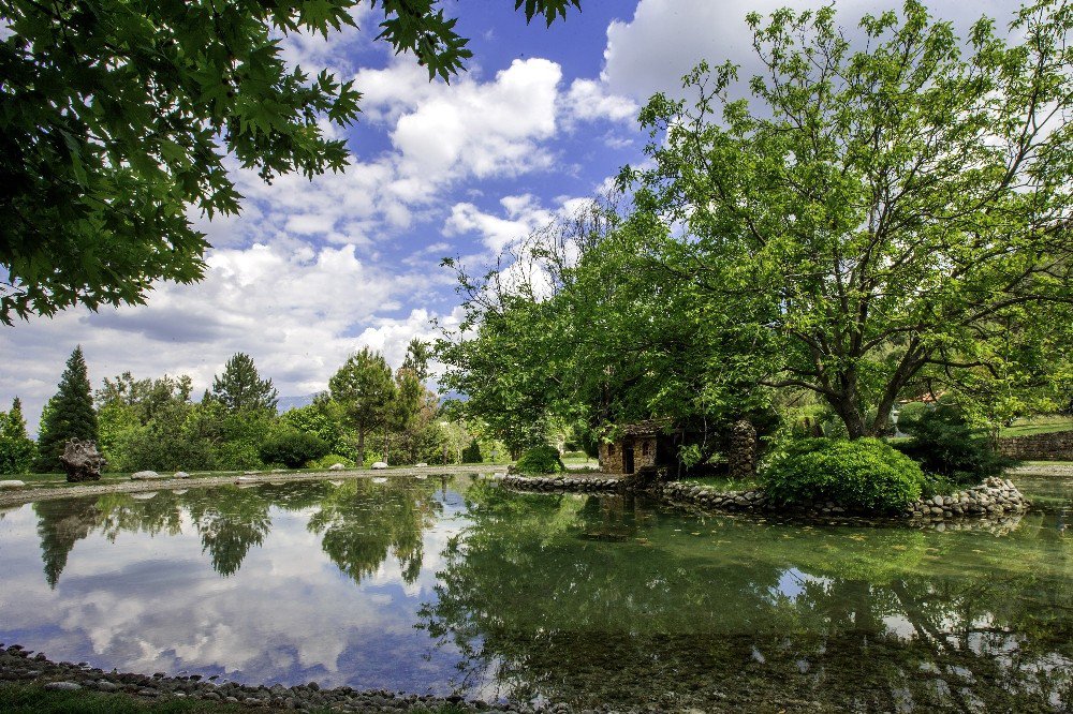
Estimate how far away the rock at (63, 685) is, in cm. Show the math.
Opposite edges: (45, 685), (80, 685)
Actual span ~ 23.9 cm
Span in the image = 80 - 45 = 35 px
Focal length ~ 550 px
Distance from the camera = focal length * actual span / span in the image = 550 * 23.9 / 35 = 375.6 cm
